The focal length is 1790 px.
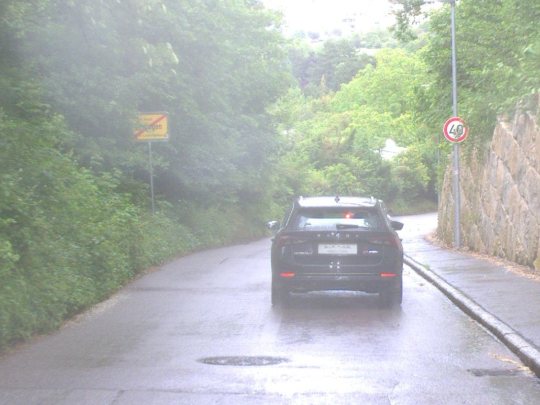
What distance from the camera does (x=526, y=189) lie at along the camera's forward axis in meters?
33.7

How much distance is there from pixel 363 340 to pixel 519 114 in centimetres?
1683

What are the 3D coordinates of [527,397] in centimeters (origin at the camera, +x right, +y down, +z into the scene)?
(201, 151, 1392)

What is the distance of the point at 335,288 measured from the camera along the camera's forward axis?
22730mm

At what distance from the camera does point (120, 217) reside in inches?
1223

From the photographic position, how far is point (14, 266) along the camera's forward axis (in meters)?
17.1

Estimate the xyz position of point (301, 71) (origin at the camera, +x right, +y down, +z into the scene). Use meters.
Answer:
(1.16, -4.67, 64.58)

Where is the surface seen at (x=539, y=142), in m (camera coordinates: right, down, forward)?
(4.78, -1.05, 31.71)

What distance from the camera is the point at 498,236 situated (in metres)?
38.5

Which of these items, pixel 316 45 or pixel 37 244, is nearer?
pixel 37 244

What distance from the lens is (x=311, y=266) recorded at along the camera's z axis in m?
22.7

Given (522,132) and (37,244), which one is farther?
(522,132)

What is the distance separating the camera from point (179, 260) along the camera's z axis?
37.8m

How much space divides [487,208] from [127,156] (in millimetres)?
10502

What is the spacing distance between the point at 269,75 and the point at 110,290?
31.2 meters

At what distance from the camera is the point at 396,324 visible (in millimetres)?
21001

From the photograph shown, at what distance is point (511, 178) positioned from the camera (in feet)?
122

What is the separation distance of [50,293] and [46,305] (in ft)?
1.81

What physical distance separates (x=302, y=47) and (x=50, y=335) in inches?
1561

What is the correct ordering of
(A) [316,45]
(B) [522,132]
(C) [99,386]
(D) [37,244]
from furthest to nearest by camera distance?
(A) [316,45]
(B) [522,132]
(D) [37,244]
(C) [99,386]

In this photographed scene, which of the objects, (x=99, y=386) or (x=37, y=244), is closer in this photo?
(x=99, y=386)

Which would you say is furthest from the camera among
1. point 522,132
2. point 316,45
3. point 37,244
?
point 316,45

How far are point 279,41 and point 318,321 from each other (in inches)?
1413
